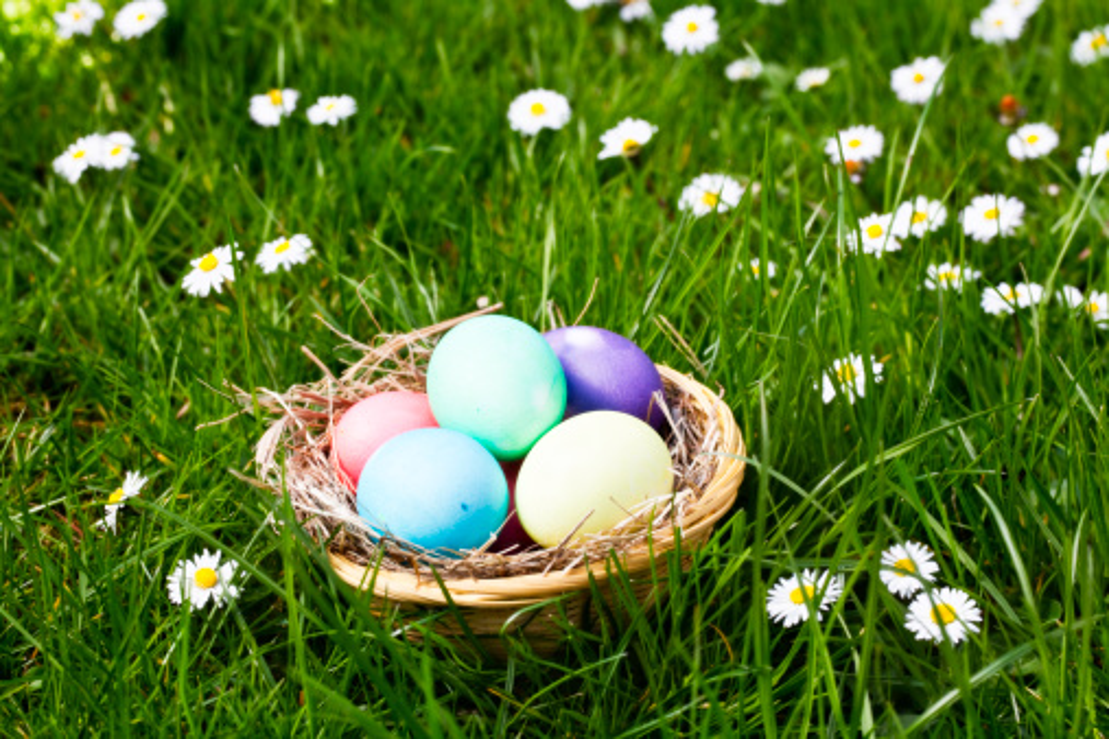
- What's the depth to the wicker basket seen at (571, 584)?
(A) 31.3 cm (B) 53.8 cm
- B
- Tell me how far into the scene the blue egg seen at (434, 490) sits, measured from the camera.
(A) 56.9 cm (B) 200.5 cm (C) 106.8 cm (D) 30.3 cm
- A
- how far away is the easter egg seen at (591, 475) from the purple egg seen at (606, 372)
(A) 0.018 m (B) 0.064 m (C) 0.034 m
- B
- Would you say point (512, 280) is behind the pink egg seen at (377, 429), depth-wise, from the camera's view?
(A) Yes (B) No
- A
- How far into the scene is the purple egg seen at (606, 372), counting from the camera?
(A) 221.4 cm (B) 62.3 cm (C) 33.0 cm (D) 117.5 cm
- B
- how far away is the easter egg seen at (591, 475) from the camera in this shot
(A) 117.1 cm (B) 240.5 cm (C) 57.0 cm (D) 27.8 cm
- C
